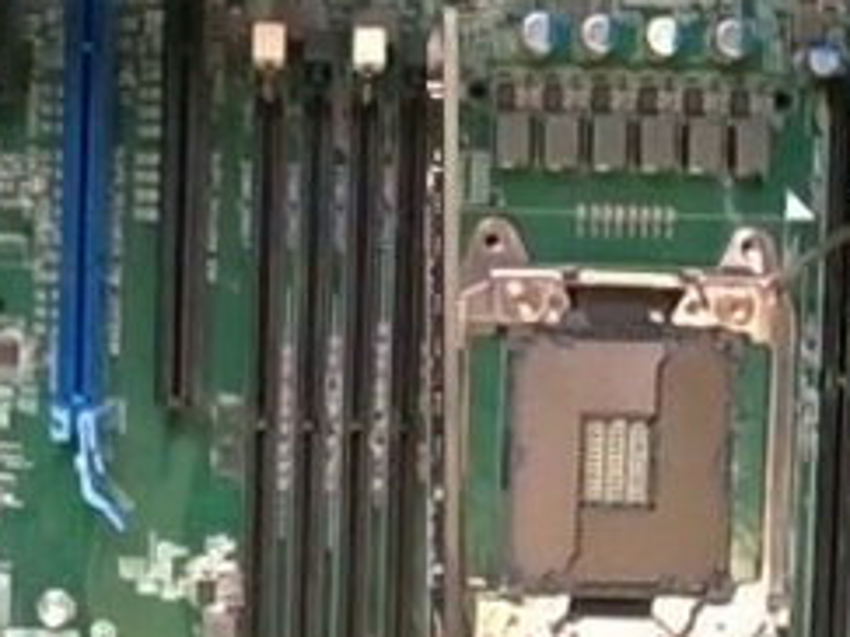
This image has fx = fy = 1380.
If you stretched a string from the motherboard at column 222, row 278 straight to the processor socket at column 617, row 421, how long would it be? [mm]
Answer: ~91 millimetres
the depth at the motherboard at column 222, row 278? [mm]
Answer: ~298 millimetres
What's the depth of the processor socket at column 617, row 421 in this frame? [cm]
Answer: ~30.0 centimetres
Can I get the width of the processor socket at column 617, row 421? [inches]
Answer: ~1.9 inches
